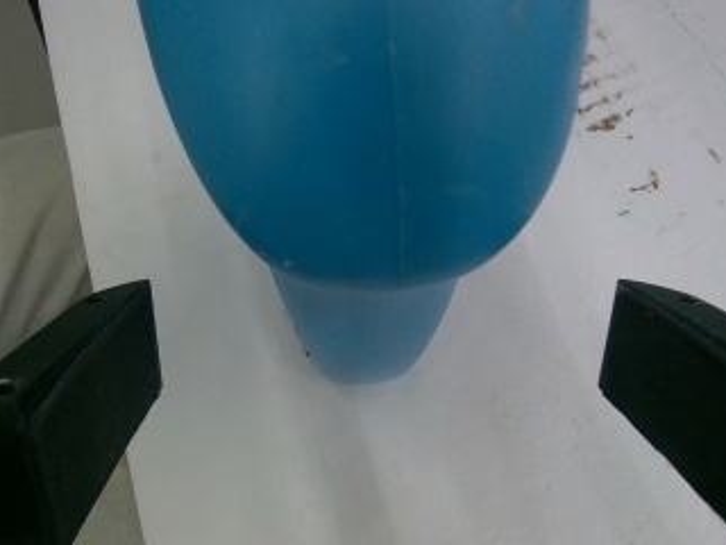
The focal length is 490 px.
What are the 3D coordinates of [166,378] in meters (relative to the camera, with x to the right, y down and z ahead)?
(-0.079, 0.043, 0.194)

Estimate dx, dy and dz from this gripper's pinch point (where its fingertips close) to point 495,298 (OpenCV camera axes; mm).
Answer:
(52, 4, 92)

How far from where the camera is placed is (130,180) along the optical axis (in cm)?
22.0

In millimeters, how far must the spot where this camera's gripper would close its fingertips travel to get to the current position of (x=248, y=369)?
101

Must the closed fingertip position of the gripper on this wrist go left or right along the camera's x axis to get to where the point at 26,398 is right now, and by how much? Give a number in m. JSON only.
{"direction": "left", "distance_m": 0.043}

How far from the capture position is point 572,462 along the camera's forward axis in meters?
0.187

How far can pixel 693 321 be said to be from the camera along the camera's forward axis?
0.262 feet

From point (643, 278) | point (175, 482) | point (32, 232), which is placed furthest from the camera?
point (32, 232)

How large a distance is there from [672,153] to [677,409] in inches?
7.27

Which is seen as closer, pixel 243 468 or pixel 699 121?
pixel 243 468

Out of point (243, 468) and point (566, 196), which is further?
point (566, 196)

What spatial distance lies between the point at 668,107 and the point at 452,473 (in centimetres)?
19.0

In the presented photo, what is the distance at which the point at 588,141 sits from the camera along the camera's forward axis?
0.227 m

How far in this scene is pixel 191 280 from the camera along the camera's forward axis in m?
0.206

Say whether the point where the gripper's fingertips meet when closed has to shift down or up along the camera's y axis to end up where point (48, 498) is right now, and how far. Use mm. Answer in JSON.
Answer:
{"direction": "down", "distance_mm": 22}

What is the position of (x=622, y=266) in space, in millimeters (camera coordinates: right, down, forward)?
(107, -2, 210)

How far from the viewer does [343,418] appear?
19.0 cm

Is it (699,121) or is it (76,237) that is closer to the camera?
(699,121)

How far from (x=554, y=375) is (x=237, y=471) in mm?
127

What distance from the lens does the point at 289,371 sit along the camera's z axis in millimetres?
196

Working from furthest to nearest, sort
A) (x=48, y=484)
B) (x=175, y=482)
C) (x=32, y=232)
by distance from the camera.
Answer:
(x=32, y=232) > (x=175, y=482) > (x=48, y=484)

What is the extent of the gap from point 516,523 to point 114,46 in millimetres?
282

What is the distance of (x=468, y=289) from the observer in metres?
0.206

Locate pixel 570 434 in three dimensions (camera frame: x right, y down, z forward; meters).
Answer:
(0.078, 0.061, 0.190)

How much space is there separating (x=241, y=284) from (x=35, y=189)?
255 millimetres

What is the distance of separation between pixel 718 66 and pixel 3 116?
114.6cm

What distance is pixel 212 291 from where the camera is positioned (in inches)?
8.07
